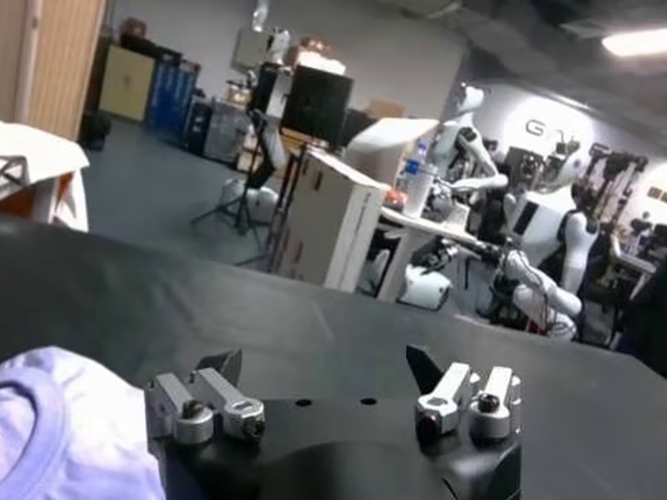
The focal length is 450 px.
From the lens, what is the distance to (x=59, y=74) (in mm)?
1920

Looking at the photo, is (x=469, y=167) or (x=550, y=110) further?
(x=550, y=110)

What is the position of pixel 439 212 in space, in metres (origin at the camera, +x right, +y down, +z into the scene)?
(0.393, -0.139, 1.691)

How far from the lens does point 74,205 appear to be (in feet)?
3.548

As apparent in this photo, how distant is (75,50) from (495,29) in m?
5.807

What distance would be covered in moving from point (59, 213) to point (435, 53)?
6279 millimetres

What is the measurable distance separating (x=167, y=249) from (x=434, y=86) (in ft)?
16.686

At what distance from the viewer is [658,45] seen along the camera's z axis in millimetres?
5744

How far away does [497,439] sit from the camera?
163mm

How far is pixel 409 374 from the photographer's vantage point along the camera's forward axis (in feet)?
1.682

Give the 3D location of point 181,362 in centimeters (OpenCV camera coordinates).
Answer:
(-13.6, 10.0, 39.1)

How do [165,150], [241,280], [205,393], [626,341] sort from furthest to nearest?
[165,150] → [626,341] → [241,280] → [205,393]

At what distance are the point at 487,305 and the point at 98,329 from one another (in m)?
3.568

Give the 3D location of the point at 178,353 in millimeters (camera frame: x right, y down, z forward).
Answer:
(-142, 95, 399)

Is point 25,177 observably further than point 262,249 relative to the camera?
No

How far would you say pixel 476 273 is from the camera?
174.68 inches

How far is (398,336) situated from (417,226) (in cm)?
94.5

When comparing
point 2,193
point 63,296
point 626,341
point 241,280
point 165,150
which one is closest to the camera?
point 63,296

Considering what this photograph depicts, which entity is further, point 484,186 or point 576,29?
point 576,29

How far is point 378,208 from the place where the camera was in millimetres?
1400

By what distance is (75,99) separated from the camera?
2145 millimetres

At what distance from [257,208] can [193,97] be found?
3827 millimetres

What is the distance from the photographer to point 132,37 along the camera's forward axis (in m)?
6.405
